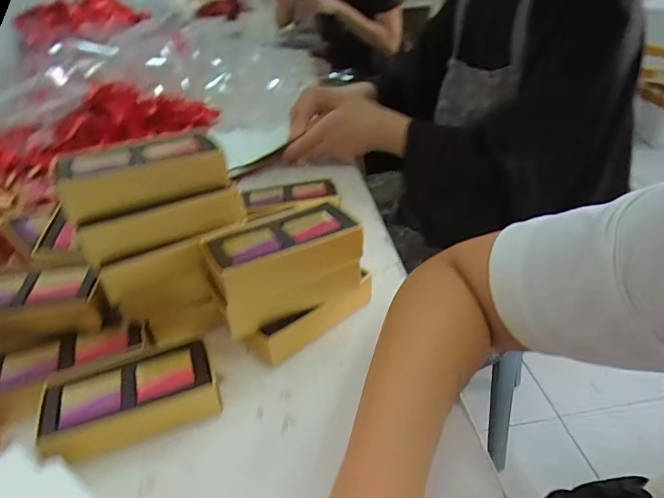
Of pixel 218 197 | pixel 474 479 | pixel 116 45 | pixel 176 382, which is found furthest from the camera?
pixel 116 45

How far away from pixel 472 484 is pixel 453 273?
0.420 ft

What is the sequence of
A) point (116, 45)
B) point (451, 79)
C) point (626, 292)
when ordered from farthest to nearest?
1. point (116, 45)
2. point (451, 79)
3. point (626, 292)

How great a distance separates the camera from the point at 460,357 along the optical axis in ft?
0.881

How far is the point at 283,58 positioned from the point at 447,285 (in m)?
0.973

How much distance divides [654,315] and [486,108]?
1.772 ft

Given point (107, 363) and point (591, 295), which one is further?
point (107, 363)

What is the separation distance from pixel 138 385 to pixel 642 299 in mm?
311

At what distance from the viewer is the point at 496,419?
95.0 cm

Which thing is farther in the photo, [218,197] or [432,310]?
[218,197]

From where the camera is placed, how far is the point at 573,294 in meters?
0.245

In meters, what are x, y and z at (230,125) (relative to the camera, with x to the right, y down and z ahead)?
(-0.224, -0.270, 0.999)

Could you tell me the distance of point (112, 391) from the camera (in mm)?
314

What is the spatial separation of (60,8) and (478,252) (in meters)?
1.199

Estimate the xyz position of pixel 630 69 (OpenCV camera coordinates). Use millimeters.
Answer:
(374, -225, 571)

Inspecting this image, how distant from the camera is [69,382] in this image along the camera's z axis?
12.83 inches

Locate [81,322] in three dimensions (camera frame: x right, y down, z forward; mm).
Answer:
(-199, 58, 363)

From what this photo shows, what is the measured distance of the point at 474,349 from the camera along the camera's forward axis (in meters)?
0.270

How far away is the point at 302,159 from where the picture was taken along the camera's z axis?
0.680 m

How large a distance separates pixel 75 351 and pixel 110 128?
521mm

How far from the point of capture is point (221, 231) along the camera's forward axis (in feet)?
1.196

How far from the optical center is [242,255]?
0.334 meters

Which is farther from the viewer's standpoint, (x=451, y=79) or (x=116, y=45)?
(x=116, y=45)
